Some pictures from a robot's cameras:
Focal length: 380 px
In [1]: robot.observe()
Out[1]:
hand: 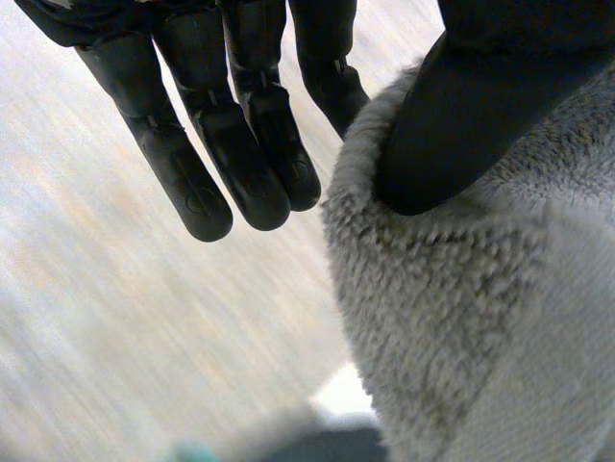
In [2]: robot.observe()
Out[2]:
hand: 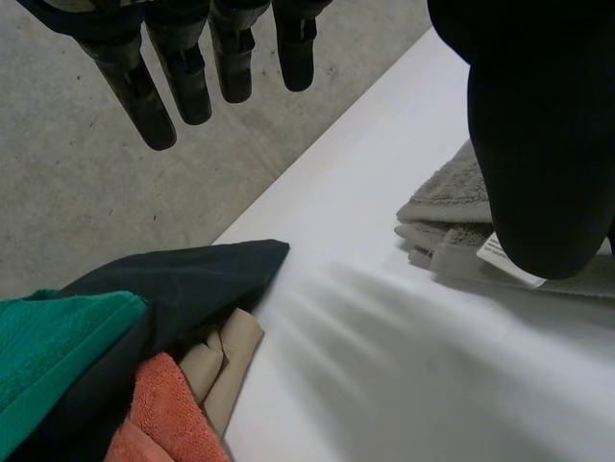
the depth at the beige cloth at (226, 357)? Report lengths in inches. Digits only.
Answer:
11.9
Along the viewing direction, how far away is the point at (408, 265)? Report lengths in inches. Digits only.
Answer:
10.9
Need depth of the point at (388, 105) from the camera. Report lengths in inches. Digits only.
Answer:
22.9
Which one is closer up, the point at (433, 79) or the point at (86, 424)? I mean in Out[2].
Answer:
point at (86, 424)
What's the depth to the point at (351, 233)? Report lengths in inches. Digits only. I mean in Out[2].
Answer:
14.3
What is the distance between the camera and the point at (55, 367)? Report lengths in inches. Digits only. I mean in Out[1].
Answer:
19.7
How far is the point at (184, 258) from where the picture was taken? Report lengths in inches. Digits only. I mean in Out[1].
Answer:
21.4
